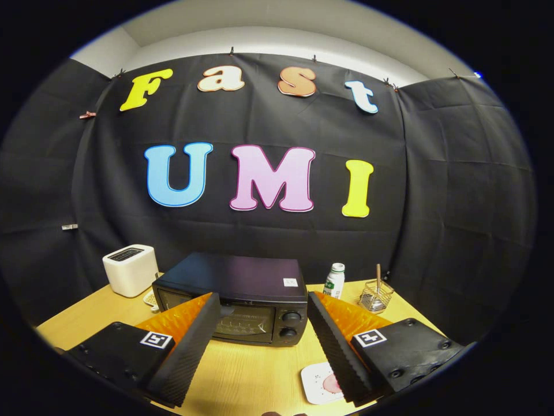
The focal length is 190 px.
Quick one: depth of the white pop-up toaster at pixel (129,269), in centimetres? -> 43.2 cm
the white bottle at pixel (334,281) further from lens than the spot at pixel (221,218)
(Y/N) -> N
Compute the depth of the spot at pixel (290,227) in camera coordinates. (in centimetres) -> 81.8 cm
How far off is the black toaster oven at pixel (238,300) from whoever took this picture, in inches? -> 11.9 in
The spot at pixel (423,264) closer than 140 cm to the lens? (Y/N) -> Y
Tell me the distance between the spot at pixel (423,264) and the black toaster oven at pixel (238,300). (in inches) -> 43.0 in
